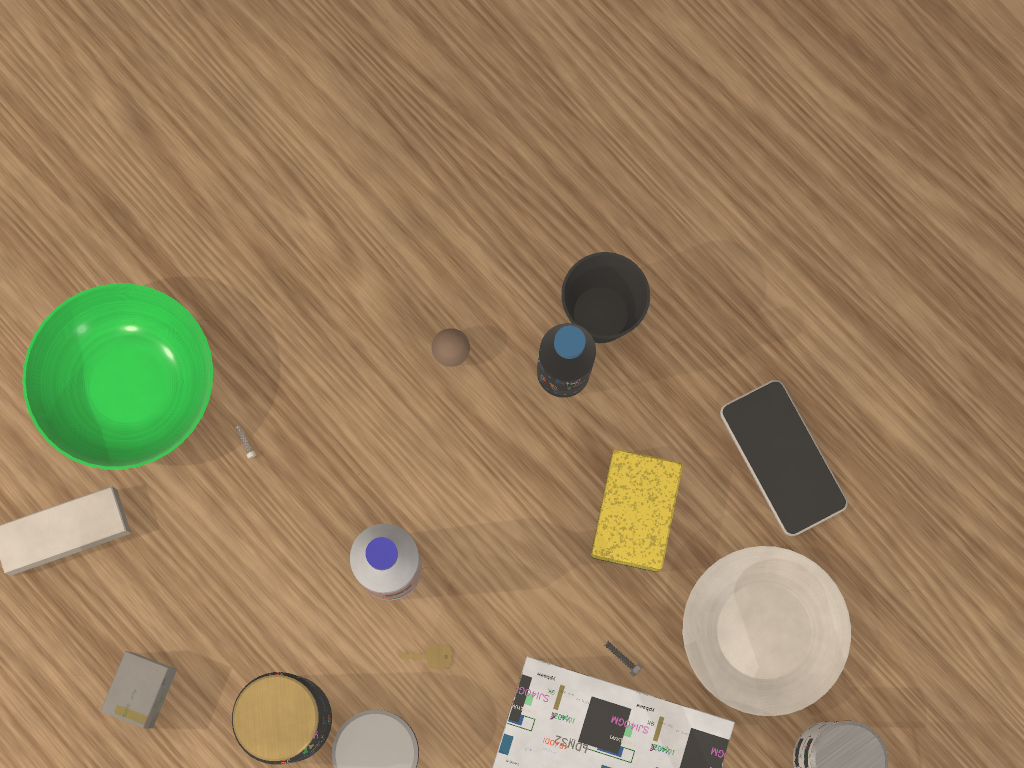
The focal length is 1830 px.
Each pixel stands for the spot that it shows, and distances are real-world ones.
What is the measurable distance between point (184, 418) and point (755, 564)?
600 millimetres

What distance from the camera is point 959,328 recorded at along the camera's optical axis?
6.301 ft

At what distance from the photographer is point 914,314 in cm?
192.3

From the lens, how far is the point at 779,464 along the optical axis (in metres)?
1.882

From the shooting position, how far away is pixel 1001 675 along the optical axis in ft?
6.081

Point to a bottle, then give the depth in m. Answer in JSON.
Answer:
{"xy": [565, 360], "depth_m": 1.775}

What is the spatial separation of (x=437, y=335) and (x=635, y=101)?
33.8 cm

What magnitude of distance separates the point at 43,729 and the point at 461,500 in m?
0.476

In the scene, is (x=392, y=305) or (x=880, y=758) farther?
(x=392, y=305)

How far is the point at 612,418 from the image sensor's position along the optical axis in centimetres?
189.7

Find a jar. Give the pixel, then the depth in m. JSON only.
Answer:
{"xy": [281, 718], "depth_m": 1.706}

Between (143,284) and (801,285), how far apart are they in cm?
69.1

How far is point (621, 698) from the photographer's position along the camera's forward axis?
70.04 inches

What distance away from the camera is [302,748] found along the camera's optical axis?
1.702 metres

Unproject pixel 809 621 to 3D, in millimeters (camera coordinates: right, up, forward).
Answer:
(302, -241, 1857)

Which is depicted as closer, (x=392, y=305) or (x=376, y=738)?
(x=376, y=738)

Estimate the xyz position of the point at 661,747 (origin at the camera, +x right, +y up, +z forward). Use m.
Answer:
(0.145, -0.352, 1.771)

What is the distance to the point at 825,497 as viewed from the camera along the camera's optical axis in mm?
1877
